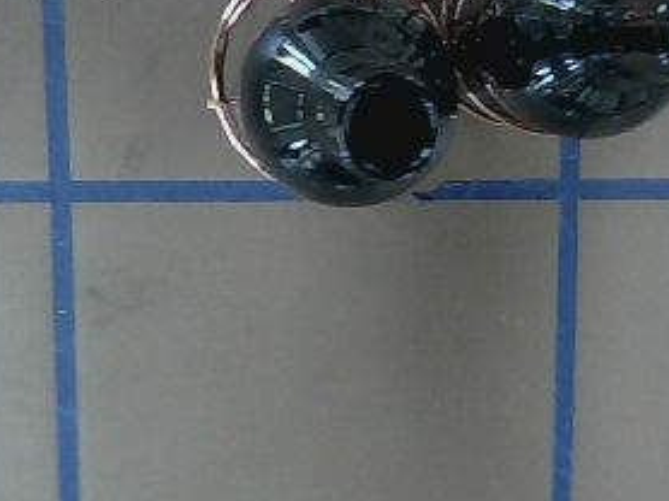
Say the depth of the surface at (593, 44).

About 32 centimetres.

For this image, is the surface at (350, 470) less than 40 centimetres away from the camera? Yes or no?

No.

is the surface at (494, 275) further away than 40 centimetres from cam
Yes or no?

Yes.

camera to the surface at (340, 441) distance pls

About 54 centimetres.

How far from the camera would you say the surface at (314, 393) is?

About 53 centimetres.

